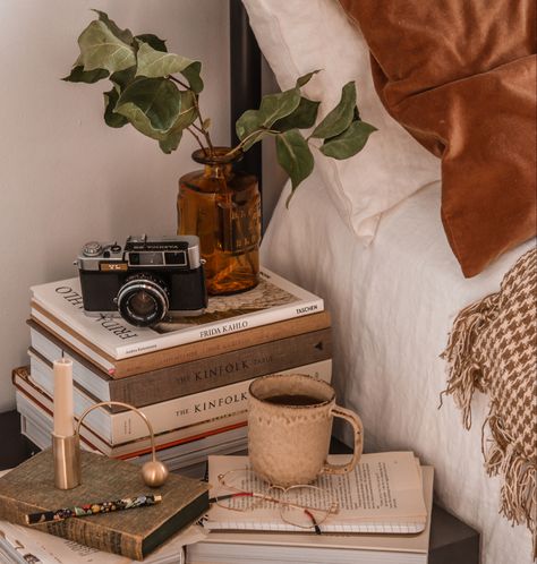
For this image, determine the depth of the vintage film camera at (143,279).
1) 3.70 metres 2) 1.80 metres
2) 1.80 metres
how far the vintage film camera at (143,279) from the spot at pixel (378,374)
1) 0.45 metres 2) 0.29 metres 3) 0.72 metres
2) 0.29 metres
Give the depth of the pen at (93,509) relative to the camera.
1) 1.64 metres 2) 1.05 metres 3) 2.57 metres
1) 1.64 metres
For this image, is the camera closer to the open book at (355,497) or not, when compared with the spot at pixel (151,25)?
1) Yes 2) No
1) Yes
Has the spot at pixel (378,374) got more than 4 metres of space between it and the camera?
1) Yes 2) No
2) No
